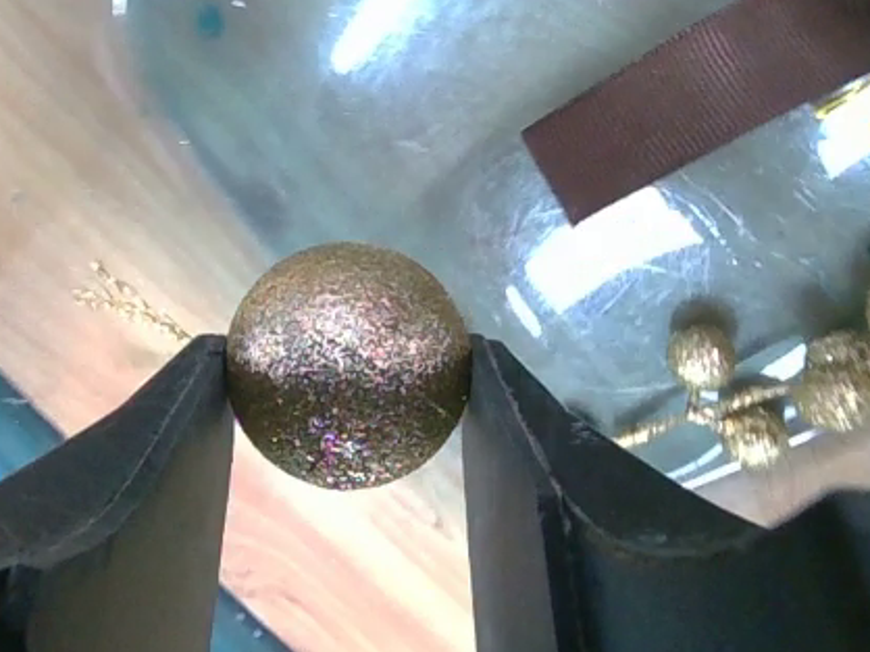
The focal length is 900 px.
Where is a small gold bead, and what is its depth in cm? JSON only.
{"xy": [704, 359], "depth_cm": 18.9}
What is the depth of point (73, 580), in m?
0.060
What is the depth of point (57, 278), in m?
0.256
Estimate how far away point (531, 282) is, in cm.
20.5
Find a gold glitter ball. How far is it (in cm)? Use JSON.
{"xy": [348, 330], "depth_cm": 13.1}
